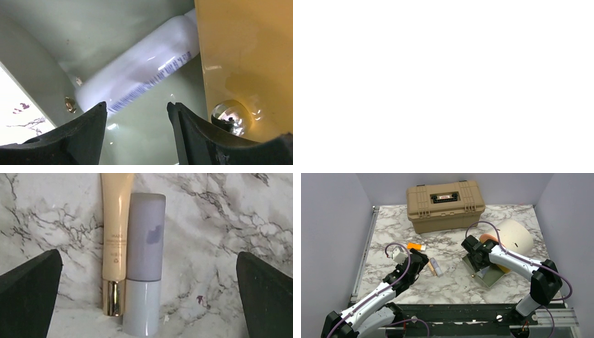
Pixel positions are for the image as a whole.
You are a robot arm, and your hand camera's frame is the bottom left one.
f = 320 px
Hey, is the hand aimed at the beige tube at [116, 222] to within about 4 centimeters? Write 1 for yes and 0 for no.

0

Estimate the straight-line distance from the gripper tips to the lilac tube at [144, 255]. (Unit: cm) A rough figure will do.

11 centimeters

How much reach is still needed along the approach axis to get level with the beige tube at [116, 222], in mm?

81 millimeters

